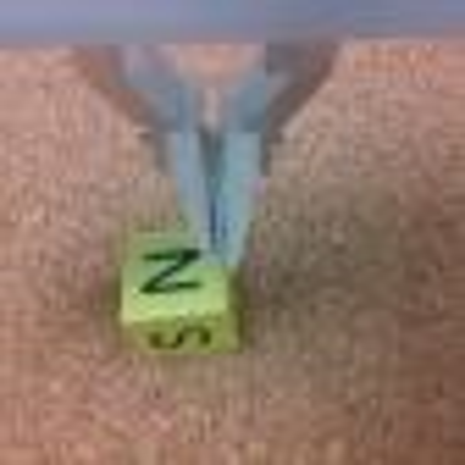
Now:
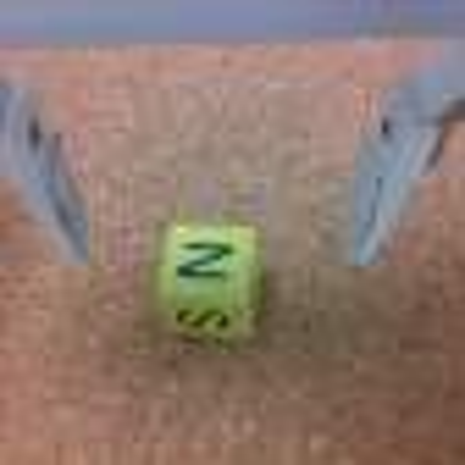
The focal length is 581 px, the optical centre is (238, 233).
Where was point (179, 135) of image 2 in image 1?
[114, 137]
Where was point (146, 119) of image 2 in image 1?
[73, 124]
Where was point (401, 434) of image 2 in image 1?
[423, 423]
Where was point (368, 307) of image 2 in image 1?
[358, 288]
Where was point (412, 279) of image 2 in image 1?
[398, 249]
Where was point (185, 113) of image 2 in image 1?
[115, 111]
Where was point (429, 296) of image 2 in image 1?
[420, 264]
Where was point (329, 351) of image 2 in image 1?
[326, 346]
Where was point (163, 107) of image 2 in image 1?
[89, 109]
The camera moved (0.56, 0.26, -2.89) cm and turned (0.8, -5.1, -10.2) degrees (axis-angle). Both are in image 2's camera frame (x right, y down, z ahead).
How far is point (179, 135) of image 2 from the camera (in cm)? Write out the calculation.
In image 1: (114, 137)
Lens distortion: small
Corrected for the turn = (114, 137) rotated by (-0.8, 5.1, 10.2) degrees = (185, 131)
Parallax in x = 185 - 179 = 6 px, too small to triangulate
Depth by eye ≈ 31.7 cm
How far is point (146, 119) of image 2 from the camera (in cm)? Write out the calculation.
In image 1: (73, 124)
Lens distortion: small
Corrected for the turn = (73, 124) rotated by (-0.8, 5.1, 10.2) degrees = (148, 112)
Parallax in y = 112 - 119 = -7 px, too small to triangulate
Depth by eye ≈ 32.7 cm
